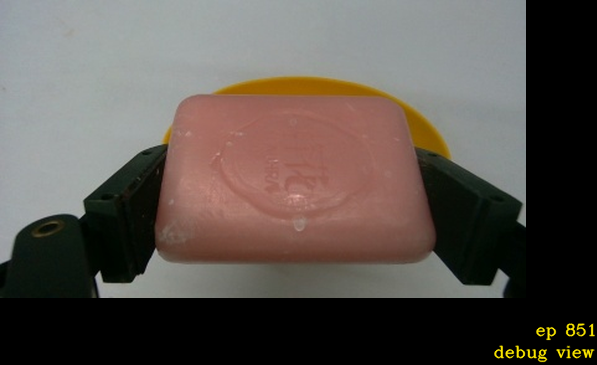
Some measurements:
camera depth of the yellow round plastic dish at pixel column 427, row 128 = 119 mm.
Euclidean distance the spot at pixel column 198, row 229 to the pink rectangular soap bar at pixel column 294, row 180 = 29 mm.
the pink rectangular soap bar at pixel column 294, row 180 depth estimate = 75 mm.
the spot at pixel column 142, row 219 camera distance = 72 mm.
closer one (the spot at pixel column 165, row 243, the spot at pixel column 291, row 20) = The spot at pixel column 165, row 243.
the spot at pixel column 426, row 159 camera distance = 84 mm.
